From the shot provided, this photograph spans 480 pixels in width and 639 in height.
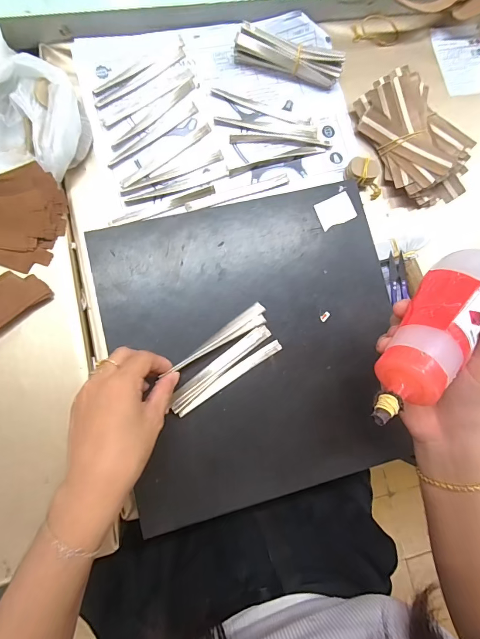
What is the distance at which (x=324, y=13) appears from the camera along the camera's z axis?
42.0 cm

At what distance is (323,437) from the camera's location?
0.355m

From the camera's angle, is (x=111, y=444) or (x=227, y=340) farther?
(x=227, y=340)

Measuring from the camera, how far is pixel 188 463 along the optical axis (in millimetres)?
337

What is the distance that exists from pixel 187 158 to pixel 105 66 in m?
0.141

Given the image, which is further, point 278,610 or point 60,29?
point 60,29

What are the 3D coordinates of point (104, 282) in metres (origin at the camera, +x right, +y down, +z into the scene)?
(-0.136, -0.037, 0.350)

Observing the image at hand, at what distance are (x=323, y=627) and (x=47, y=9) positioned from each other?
61.9cm

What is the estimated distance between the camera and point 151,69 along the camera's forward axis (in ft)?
1.318

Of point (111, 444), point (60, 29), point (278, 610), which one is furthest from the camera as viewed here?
point (60, 29)

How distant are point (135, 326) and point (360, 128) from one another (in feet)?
1.151

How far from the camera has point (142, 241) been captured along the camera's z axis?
0.360 m

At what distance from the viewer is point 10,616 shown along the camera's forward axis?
0.234m

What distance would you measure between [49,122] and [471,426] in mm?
462

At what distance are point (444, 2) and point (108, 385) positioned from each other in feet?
1.881

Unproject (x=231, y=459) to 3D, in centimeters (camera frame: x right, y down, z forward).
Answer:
(-0.8, 13.8, 34.4)

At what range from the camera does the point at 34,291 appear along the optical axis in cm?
35.3

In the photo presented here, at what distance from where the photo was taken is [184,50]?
40.8 cm

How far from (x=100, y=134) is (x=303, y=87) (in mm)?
248

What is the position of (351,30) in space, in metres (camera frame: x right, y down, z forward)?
(0.140, -0.365, 0.440)

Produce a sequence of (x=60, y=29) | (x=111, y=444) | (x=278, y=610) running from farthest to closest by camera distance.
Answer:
(x=60, y=29)
(x=278, y=610)
(x=111, y=444)

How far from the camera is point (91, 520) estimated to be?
0.781 feet

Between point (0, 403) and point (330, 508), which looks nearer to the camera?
point (0, 403)
